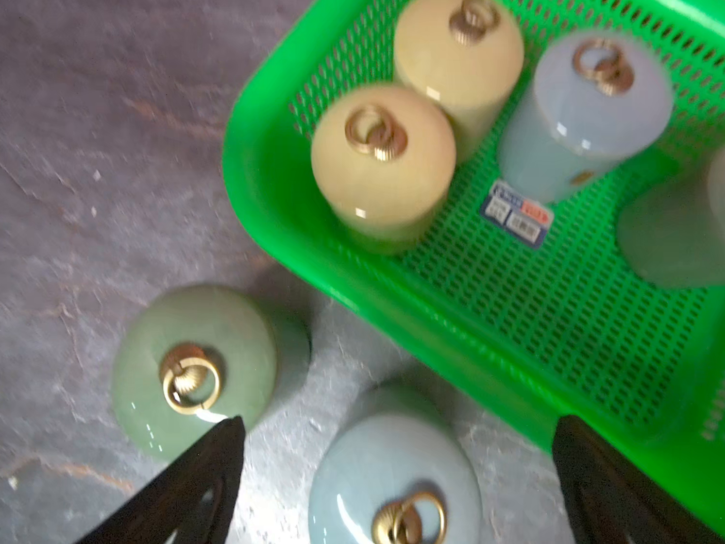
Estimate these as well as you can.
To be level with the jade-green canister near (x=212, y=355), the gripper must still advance 54 millimetres.
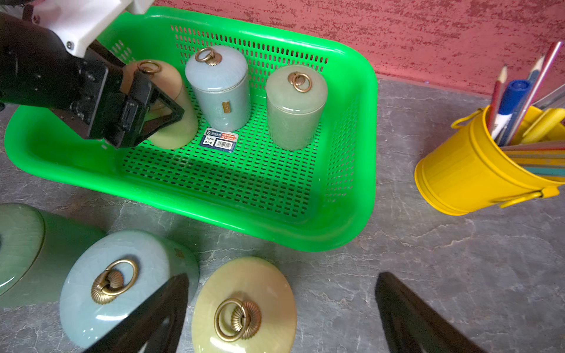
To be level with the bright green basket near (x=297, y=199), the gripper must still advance 173 millimetres.
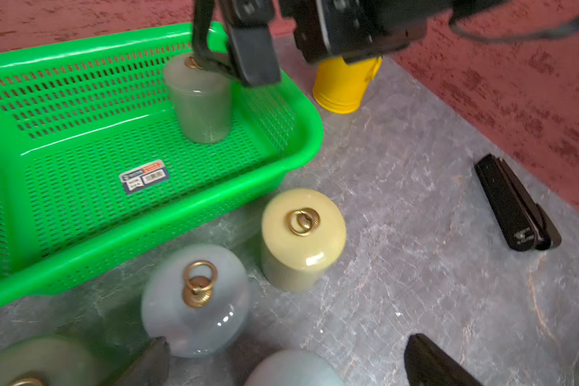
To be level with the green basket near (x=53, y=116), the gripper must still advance 270 millimetres.
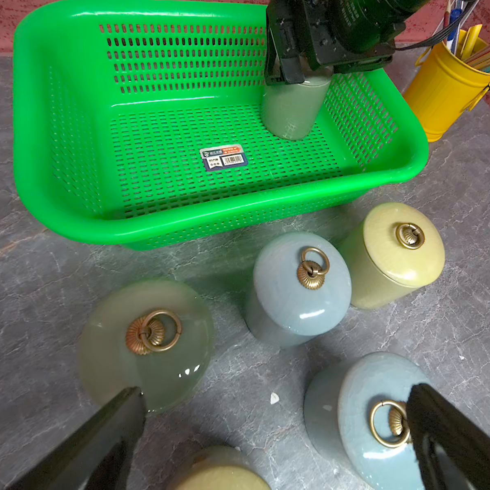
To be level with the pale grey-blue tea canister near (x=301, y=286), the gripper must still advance 105 millimetres.
